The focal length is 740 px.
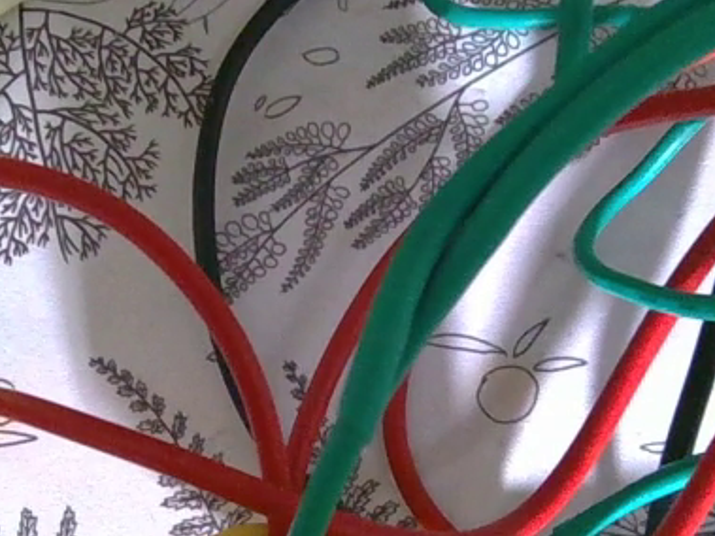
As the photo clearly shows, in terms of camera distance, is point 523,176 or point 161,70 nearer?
point 523,176

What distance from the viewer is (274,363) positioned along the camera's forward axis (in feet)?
0.341

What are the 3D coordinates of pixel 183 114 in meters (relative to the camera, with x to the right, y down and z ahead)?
(-0.027, -0.024, 0.113)

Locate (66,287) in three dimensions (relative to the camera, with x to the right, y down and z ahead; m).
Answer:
(-0.044, 0.003, 0.106)

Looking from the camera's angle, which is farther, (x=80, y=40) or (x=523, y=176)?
(x=80, y=40)

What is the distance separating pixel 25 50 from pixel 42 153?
1.9 centimetres

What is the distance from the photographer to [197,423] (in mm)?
102

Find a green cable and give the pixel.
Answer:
[442, 242]

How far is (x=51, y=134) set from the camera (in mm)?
112

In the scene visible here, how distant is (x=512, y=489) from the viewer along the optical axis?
101mm

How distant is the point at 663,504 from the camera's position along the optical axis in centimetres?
9.8

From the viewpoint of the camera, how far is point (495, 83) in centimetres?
11.5

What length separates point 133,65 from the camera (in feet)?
0.377

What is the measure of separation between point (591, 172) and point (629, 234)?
0.011m

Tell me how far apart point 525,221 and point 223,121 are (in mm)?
48

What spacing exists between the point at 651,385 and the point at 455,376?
0.026 meters

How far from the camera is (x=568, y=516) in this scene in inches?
3.93
